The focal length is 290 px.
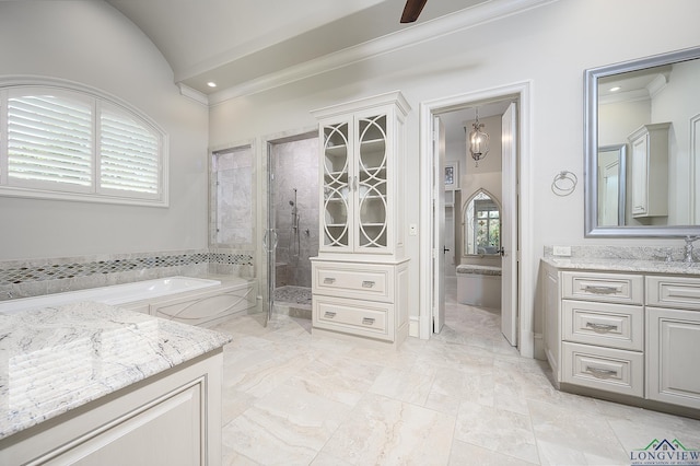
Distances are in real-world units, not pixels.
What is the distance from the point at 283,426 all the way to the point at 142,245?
2963 mm

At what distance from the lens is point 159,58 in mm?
3592

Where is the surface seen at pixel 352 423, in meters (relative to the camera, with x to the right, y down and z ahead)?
(0.02, 1.07, 1.60)

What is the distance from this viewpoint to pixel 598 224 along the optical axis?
2.21m

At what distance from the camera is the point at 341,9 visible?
2.55 meters

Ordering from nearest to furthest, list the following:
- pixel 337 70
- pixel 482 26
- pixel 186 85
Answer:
pixel 482 26
pixel 337 70
pixel 186 85

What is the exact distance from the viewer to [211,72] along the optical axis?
352cm

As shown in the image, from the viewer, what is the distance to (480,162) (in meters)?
4.75

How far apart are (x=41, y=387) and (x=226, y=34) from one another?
11.9 ft

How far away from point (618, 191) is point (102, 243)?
4.81m

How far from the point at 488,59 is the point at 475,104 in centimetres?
37

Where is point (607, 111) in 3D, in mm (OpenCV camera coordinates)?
(1958, -927, 2180)

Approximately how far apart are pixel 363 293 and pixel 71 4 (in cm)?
405

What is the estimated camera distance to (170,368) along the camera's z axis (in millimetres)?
717

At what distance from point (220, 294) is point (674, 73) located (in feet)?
14.4

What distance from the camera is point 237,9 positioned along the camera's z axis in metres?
2.87

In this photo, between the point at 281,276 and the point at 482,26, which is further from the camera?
the point at 281,276

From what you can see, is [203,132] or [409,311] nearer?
[409,311]

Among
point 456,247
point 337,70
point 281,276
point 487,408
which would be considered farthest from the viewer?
point 456,247

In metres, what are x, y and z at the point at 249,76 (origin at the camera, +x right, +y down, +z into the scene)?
(-1.26, -1.98, 3.61)

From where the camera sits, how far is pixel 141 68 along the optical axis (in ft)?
11.2

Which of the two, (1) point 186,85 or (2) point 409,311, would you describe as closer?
(2) point 409,311

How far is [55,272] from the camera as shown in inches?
109
